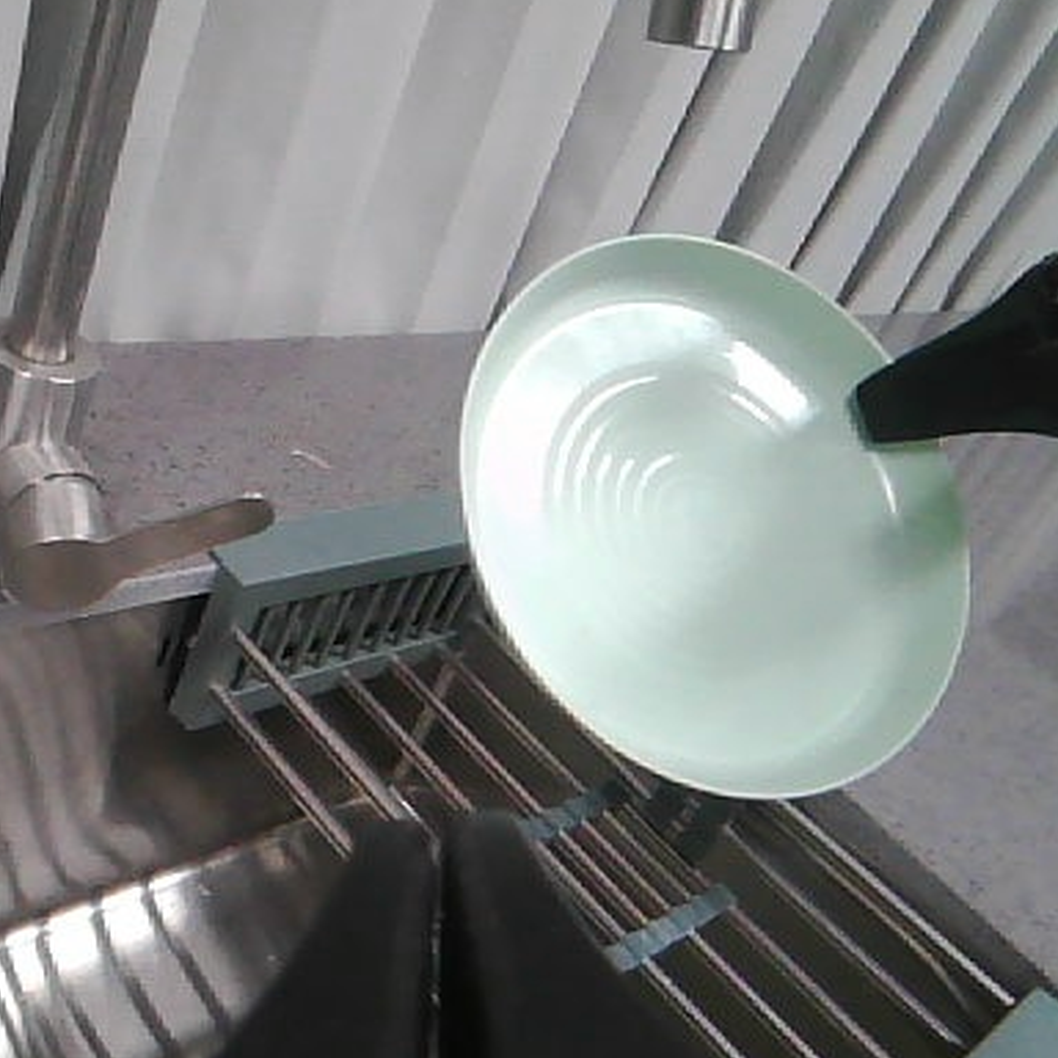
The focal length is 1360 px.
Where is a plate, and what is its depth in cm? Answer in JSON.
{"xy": [728, 577], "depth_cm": 44.3}
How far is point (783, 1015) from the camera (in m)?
0.602
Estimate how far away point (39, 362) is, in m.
0.474
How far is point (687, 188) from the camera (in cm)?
93.6
